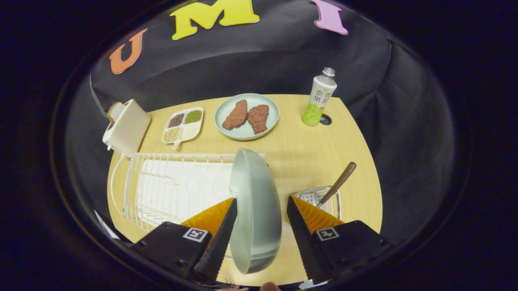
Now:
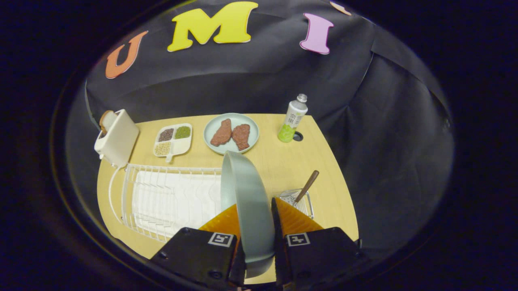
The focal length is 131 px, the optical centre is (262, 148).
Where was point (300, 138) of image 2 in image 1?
[328, 122]
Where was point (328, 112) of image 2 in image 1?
[356, 96]
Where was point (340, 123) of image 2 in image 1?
[369, 110]
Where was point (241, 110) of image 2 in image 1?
[258, 91]
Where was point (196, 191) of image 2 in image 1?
[200, 181]
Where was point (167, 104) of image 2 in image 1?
[179, 90]
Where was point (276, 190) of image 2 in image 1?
[297, 183]
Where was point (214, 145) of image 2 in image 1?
[226, 128]
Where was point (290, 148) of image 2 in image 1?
[316, 133]
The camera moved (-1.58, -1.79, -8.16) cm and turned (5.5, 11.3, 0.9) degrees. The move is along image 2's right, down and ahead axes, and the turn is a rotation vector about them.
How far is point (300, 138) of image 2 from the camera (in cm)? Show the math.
In image 1: (328, 122)
Lens distortion: too large to triangulate
Depth ≈ 55.7 cm
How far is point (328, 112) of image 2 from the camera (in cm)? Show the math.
In image 1: (356, 96)
Lens distortion: too large to triangulate
Depth ≈ 80.6 cm
